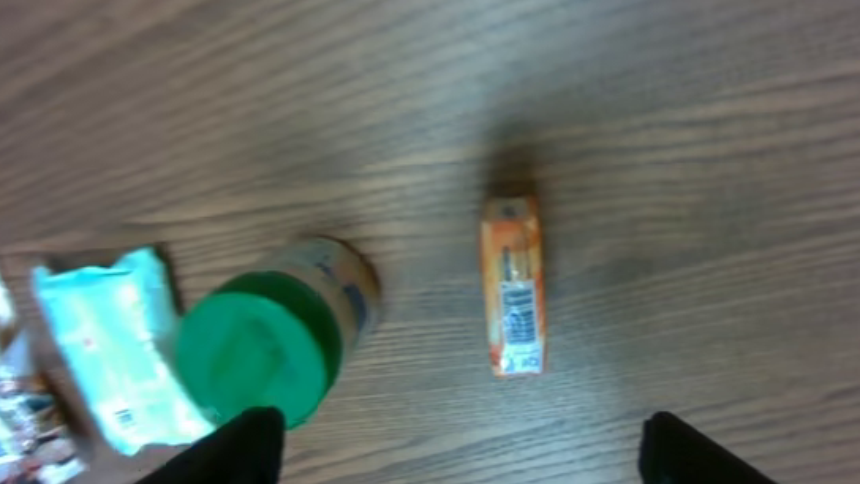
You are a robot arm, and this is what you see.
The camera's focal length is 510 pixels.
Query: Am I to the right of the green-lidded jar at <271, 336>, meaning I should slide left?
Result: Yes.
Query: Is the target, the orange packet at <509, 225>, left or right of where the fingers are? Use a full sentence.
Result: To reach the orange packet at <509, 225>, the hand has to go right.
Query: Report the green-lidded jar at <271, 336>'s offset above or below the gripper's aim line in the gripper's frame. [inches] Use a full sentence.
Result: The gripper's vertical error to the green-lidded jar at <271, 336>, expressed in its own frame, is 1.7 inches down.
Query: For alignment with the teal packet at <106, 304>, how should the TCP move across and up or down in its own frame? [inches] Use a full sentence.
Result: In the gripper's frame, pointing the fingers straight at the teal packet at <106, 304> calls for a shift of 7.7 inches left and 2.8 inches down.
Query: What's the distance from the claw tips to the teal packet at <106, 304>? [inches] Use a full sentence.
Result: The Euclidean distance from the gripper fingertips to the teal packet at <106, 304> is 10.4 inches.
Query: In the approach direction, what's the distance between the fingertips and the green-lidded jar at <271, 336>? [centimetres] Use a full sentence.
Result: The gripper's remaining advance to be level with the green-lidded jar at <271, 336> is 9.6 centimetres.
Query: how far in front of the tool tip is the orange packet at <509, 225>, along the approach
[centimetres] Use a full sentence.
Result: The approach depth from the fingertips to the orange packet at <509, 225> is about 12.3 centimetres.
